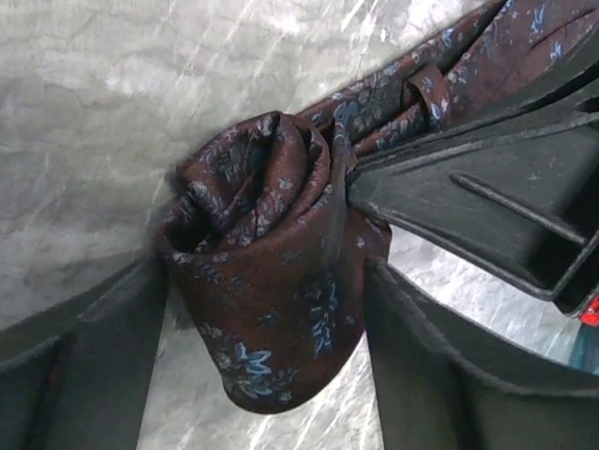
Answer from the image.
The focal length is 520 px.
What's the camera's distance to the surface at (518, 86)?
(1) 16.6 inches
(2) 45.2 inches
(3) 27.4 inches
(4) 10.1 inches
4
Guess how far the surface at (472, 7) is from the lens.
(1) 8.9 inches
(2) 4.3 inches
(3) 2.1 inches
(4) 18.6 inches
1
Which sits further from the lens, the surface at (343, 60) or the surface at (114, 51)?
(1) the surface at (343, 60)
(2) the surface at (114, 51)
1
Is the surface at (439, 60) located more distant from the camera compared to the surface at (470, 411)?
(1) No
(2) Yes
2
Looking at this photo, what's the depth of the surface at (315, 370)?
(1) 5.9 inches
(2) 11.1 inches
(3) 3.1 inches
1
Straight-line distance, the surface at (343, 60) to the surface at (470, 411)?
(1) 12.4 inches
(2) 8.3 inches
(3) 5.5 inches
3
Tell me the distance between the surface at (439, 60) and the surface at (518, 86).
(1) 4.3 inches
(2) 2.6 inches
2
